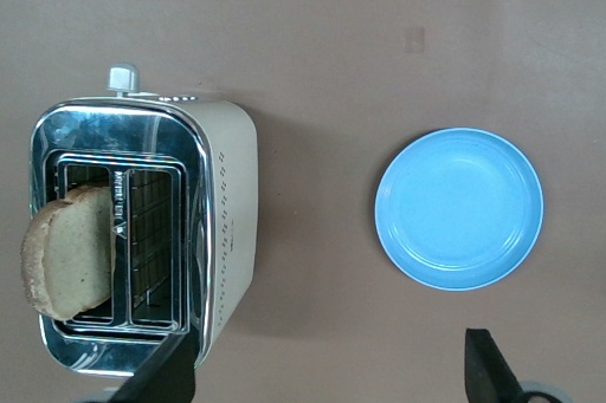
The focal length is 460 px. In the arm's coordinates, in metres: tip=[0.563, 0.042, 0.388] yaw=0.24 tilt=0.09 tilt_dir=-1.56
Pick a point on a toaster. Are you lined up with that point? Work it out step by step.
Toaster: at (174, 157)
Spot straight below the gripper: (359, 161)
Offset right in the picture ~ -0.143 m
Offset up in the picture ~ 0.037 m
Picture right, in the arm's axes = (cos(yaw), sin(yaw)) = (cos(0.24), sin(0.24)) = (0.971, 0.238)
Picture up, in the arm's axes = (-sin(yaw), cos(yaw)) = (-0.238, 0.971)
Move = offset right * picture right + offset up * picture up = -0.143 * (0.971, 0.238) + 0.037 * (-0.238, 0.971) = (-0.148, 0.002) m
Target = tip + move = (0.563, 0.042) + (-0.148, 0.002) = (0.415, 0.044) m
Length of the move = sqrt((-0.148)**2 + 0.002**2) = 0.148 m
Lined up (within 0.02 m)? 0.148 >= 0.02, so no
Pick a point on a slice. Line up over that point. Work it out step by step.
Slice: at (66, 262)
Spot straight below the gripper: (359, 161)
Offset right in the picture ~ -0.228 m
Offset up in the picture ~ -0.042 m
Picture right, in the arm's axes = (cos(yaw), sin(yaw)) = (cos(0.24), sin(0.24)) = (0.971, 0.238)
Picture up, in the arm's axes = (-sin(yaw), cos(yaw)) = (-0.238, 0.971)
Move = offset right * picture right + offset up * picture up = -0.228 * (0.971, 0.238) + (-0.042) * (-0.238, 0.971) = (-0.211, -0.095) m
Target = tip + move = (0.563, 0.042) + (-0.211, -0.095) = (0.352, -0.053) m
Length of the move = sqrt((-0.211)**2 + (-0.095)**2) = 0.231 m
Lined up already (within 0.02 m)? 0.231 >= 0.02, so no
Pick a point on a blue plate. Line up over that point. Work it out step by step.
Blue plate: at (458, 199)
Spot straight below the gripper: (359, 161)
Offset right in the picture ~ 0.119 m
Offset up in the picture ~ -0.048 m
Picture right, in the arm's axes = (cos(yaw), sin(yaw)) = (cos(0.24), sin(0.24)) = (0.971, 0.238)
Picture up, in the arm's axes = (-sin(yaw), cos(yaw)) = (-0.238, 0.971)
Move = offset right * picture right + offset up * picture up = 0.119 * (0.971, 0.238) + (-0.048) * (-0.238, 0.971) = (0.127, -0.018) m
Target = tip + move = (0.563, 0.042) + (0.127, -0.018) = (0.690, 0.024) m
Length of the move = sqrt(0.127**2 + (-0.018)**2) = 0.128 m
Lined up already (within 0.02 m)? 0.128 >= 0.02, so no
